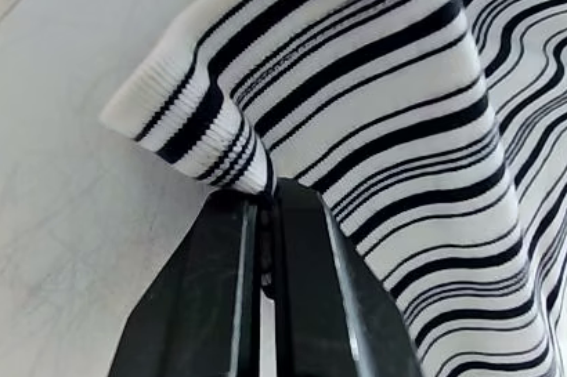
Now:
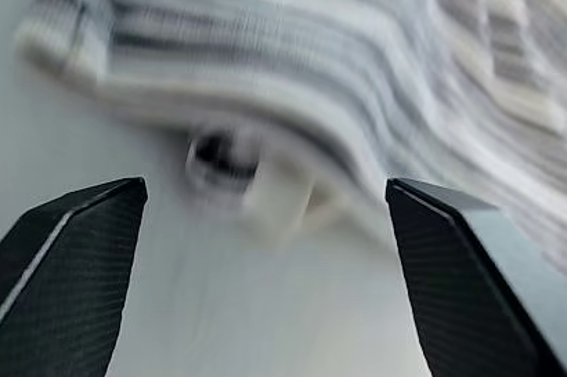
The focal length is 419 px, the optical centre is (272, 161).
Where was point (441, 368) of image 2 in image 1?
on the gripper
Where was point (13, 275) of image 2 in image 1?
on the gripper
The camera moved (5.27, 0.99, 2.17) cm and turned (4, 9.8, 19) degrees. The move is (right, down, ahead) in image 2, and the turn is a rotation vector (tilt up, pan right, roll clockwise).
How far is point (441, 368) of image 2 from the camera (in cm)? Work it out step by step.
In image 1: it moves with the camera, so can't triangulate
Depth by eye ≈ 7.2 cm
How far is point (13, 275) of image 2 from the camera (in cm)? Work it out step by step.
In image 1: it moves with the camera, so can't triangulate
Depth by eye ≈ 5.9 cm
